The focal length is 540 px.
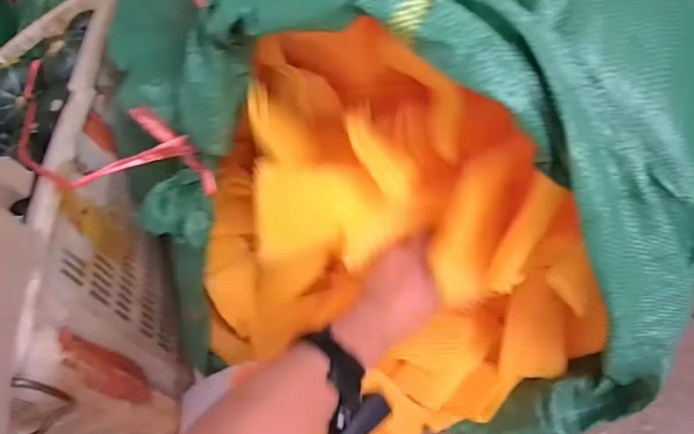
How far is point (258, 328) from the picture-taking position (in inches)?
22.85

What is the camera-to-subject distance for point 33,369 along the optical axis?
0.42 meters

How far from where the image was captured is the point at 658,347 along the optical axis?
1.208 ft

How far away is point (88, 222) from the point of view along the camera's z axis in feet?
1.83

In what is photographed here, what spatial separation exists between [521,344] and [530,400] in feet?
0.21

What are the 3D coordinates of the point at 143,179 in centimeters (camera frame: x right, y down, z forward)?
(-27.2, -5.3, 68.0)

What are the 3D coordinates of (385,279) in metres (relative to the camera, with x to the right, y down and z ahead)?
(0.033, 0.054, 0.468)

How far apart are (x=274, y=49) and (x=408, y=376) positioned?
1.169 feet

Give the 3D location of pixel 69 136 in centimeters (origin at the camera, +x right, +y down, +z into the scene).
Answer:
(-30.6, -9.1, 52.8)

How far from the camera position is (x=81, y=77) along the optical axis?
58.2cm

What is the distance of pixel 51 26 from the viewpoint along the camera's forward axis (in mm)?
784

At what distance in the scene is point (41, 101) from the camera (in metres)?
0.64

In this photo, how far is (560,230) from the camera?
38.4cm

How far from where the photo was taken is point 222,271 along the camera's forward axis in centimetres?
57.0
